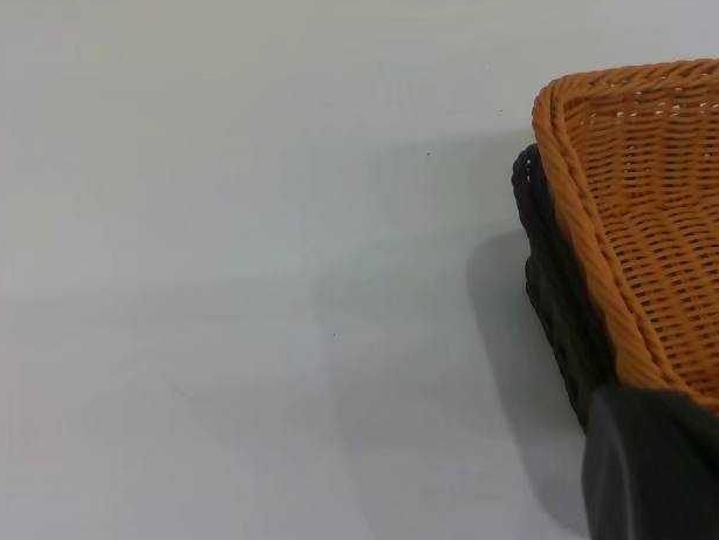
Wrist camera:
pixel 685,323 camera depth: 0.441m
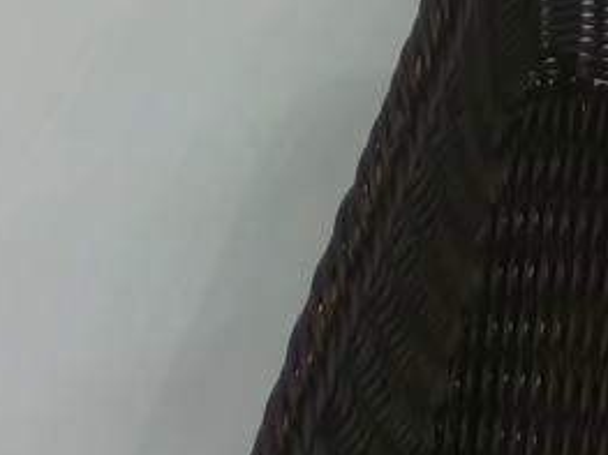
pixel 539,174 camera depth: 0.522m
